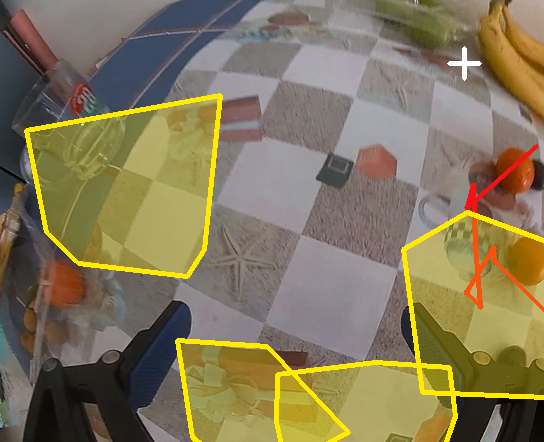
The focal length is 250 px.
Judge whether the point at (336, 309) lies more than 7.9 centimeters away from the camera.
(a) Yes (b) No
a
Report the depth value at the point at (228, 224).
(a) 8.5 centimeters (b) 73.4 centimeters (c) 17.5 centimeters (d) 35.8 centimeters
c
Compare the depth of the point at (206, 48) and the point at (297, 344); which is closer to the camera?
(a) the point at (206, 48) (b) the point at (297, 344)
b
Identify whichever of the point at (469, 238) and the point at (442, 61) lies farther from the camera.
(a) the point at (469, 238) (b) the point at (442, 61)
b
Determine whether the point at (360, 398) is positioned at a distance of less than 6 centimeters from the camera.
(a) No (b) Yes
a
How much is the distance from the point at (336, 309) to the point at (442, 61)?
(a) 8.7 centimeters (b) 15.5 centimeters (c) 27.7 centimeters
c
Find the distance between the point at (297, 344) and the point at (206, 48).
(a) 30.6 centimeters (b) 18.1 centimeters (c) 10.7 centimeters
a
